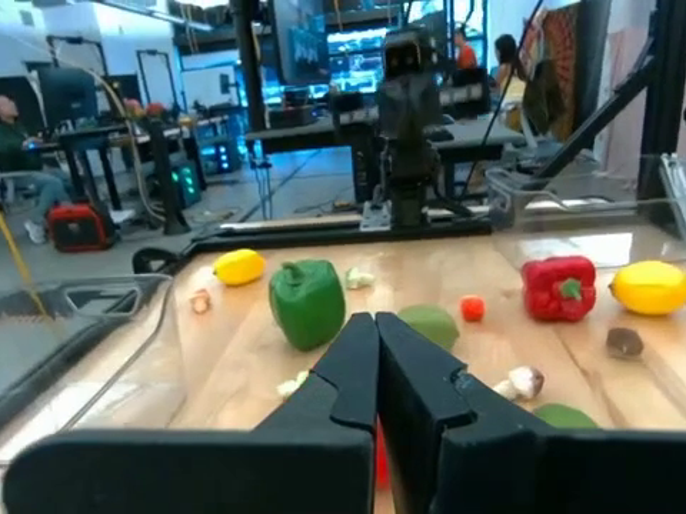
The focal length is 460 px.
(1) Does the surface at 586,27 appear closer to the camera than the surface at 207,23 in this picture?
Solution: Yes.
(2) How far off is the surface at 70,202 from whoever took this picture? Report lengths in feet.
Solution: Approximately 14.4 ft.
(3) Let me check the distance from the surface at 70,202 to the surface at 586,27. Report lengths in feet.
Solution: Approximately 14.5 ft.
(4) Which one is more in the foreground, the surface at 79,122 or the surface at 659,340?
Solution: The surface at 659,340.
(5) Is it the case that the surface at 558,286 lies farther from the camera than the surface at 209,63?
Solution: No.
